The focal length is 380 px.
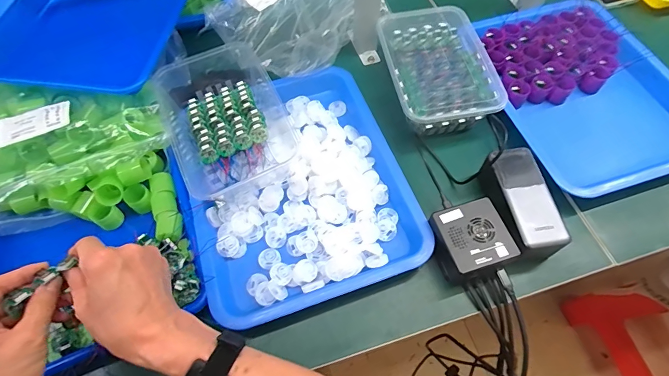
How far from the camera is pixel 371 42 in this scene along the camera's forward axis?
62.3cm

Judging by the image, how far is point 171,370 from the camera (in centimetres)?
29.8

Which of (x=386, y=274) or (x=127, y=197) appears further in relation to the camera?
(x=127, y=197)

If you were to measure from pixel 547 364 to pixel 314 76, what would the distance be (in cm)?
106.5

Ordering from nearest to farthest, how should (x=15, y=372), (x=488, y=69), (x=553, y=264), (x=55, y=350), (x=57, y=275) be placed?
(x=15, y=372) < (x=57, y=275) < (x=55, y=350) < (x=553, y=264) < (x=488, y=69)

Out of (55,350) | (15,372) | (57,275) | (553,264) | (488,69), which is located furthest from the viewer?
(488,69)

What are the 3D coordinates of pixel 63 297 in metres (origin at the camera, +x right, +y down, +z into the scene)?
(-0.248, 0.100, 0.345)

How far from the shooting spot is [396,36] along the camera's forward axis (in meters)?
0.576

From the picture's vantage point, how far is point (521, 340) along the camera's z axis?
416 mm

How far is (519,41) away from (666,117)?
0.745ft

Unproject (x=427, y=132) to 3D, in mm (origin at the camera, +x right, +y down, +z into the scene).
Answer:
(132, -78, 532)

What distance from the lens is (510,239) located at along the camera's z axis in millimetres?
416

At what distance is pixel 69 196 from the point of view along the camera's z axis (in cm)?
47.1

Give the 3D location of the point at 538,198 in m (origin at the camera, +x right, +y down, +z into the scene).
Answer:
(0.239, 0.012, 0.440)

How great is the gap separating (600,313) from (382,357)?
0.604 m

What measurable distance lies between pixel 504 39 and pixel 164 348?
2.021 feet

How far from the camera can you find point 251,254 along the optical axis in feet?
1.520

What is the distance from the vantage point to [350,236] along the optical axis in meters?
0.454

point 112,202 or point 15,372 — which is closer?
point 15,372

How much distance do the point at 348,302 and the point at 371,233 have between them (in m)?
0.085

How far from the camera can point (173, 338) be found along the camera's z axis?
30.7 centimetres

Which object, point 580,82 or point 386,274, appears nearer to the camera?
point 386,274

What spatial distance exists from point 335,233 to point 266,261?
0.090 meters
